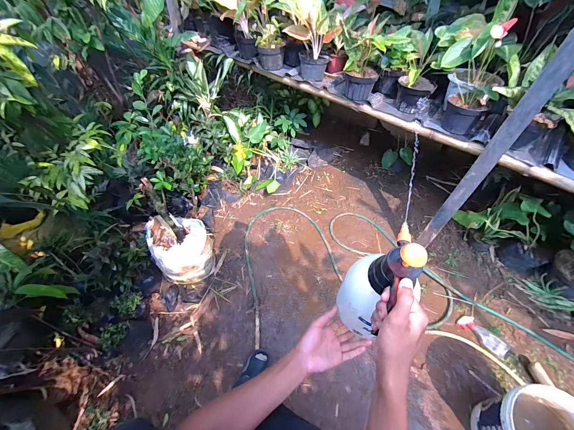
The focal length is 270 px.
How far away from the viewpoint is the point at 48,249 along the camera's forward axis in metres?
1.56

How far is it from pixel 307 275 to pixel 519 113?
130.2cm

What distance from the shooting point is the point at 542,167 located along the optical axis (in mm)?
1124

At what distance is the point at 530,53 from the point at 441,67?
1.354ft

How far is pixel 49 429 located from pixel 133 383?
1.122 feet

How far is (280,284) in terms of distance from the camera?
1716 millimetres

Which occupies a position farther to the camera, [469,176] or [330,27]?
[330,27]

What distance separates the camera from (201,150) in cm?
206.9

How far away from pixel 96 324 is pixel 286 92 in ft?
7.31

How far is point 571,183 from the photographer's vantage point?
1084 mm

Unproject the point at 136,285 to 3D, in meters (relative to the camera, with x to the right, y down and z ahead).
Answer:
(-0.878, 0.412, 1.578)

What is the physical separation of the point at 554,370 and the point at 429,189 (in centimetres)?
133.7

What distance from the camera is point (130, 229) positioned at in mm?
1829

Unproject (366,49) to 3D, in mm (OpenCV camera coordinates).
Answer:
(428, -893, 1462)

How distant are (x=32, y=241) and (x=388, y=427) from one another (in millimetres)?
2072

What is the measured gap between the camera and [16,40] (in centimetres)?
77.2

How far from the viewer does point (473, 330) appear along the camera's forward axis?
1.52 meters

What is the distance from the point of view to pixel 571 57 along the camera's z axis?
85.7cm

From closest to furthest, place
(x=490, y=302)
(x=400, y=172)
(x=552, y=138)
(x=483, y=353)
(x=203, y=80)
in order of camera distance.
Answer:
1. (x=552, y=138)
2. (x=483, y=353)
3. (x=490, y=302)
4. (x=203, y=80)
5. (x=400, y=172)

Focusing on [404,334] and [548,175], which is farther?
[548,175]

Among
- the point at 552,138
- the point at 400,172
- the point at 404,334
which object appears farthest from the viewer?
the point at 400,172

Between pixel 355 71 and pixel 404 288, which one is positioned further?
pixel 355 71

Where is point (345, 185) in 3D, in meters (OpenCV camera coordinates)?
(0.493, -0.252, 2.295)
